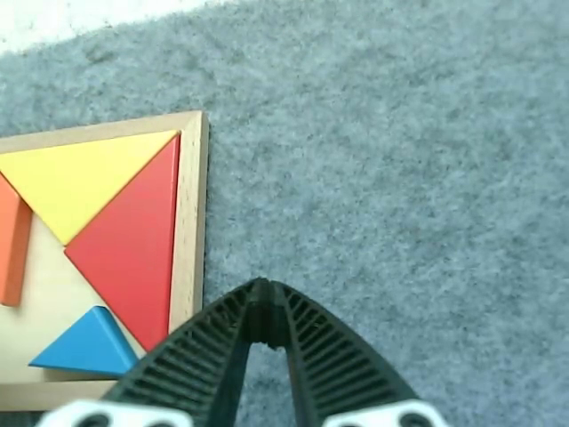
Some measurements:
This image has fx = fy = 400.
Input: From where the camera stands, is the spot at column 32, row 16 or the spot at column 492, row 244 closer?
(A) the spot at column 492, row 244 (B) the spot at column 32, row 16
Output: A
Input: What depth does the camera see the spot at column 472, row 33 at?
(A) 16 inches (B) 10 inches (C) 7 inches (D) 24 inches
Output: C
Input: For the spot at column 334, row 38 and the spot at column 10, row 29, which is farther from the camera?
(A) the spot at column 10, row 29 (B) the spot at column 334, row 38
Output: A
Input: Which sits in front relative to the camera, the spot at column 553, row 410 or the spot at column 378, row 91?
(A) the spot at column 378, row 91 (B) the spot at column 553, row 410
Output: B
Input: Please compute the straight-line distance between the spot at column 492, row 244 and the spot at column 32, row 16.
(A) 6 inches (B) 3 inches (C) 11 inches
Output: C
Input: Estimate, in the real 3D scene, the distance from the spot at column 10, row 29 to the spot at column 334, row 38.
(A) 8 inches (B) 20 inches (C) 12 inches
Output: A
